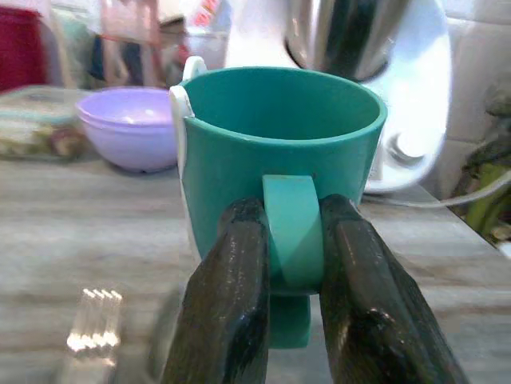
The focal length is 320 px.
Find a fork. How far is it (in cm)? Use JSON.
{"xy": [93, 339], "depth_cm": 17.8}
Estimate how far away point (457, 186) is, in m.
0.697
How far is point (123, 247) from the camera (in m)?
0.255
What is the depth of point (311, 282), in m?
0.078
